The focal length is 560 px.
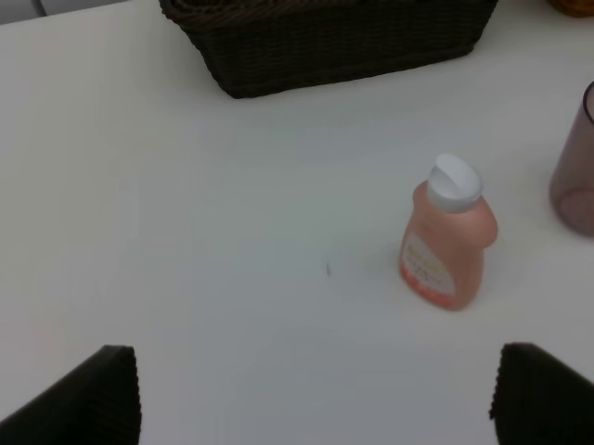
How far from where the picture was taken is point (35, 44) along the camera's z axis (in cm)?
54.6

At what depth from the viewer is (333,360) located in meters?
0.354

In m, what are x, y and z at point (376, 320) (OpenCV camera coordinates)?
(0.048, 0.062, 0.369)

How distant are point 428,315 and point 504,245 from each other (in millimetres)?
80

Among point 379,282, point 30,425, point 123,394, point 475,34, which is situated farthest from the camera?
point 475,34

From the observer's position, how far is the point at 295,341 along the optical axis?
363 mm

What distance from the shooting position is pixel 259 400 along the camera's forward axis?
342 mm

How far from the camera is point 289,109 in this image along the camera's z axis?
19.12 inches

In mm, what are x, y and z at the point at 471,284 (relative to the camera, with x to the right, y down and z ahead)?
(103, 36, 346)

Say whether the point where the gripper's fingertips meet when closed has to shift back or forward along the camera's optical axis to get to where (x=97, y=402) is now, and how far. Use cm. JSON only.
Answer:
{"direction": "back", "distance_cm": 2.3}

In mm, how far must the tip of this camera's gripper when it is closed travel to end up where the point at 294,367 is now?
237

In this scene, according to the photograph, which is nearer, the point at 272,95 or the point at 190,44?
the point at 272,95

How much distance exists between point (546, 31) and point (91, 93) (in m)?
0.424

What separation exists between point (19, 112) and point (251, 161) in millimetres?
213

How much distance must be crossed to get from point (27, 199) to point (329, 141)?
240mm

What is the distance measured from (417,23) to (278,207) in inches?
7.53

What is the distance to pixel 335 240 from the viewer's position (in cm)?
40.6

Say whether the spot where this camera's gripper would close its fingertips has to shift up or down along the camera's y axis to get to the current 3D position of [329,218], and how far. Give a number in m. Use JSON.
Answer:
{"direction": "up", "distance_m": 0.036}

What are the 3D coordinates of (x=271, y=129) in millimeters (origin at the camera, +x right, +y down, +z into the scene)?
(-26, -81, 473)

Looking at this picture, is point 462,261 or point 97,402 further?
point 462,261

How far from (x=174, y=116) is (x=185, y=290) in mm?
172

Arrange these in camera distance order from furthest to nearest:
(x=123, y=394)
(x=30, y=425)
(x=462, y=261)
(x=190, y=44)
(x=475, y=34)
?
(x=190, y=44) → (x=475, y=34) → (x=462, y=261) → (x=123, y=394) → (x=30, y=425)

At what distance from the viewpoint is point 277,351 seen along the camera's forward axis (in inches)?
14.13

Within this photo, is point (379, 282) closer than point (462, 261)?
No

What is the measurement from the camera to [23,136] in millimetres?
475

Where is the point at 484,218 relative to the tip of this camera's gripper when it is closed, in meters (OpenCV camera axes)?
(0.093, -0.034, 0.177)

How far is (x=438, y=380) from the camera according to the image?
13.55 inches
